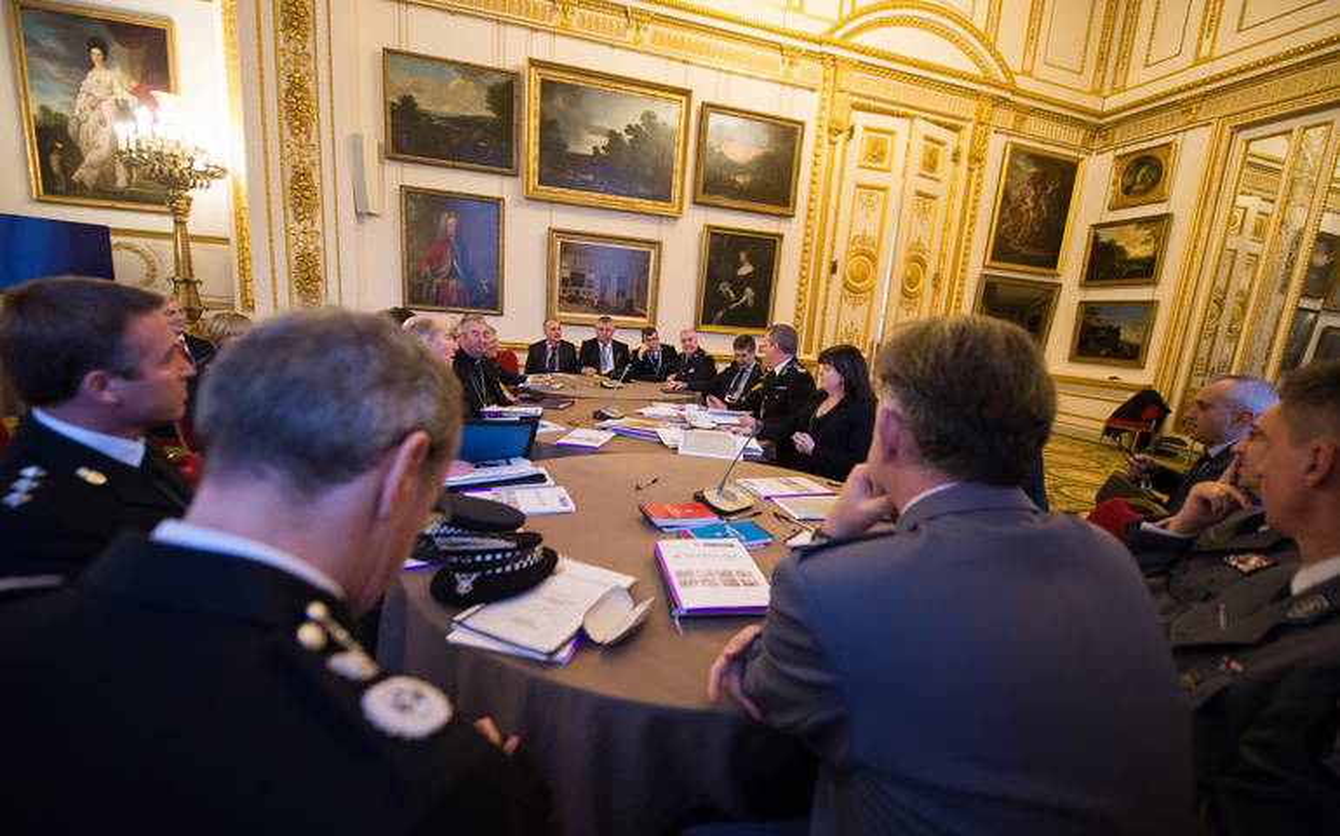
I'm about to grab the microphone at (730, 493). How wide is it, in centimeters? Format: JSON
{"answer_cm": 11.5}
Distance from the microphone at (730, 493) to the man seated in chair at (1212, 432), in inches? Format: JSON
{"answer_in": 82.4}
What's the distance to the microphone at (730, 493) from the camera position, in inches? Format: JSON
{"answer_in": 81.2}
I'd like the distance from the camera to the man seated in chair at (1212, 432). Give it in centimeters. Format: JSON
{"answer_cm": 259.0}
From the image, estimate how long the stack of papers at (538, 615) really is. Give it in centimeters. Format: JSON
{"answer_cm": 40.7}
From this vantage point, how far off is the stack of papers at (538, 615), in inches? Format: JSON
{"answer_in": 52.8}
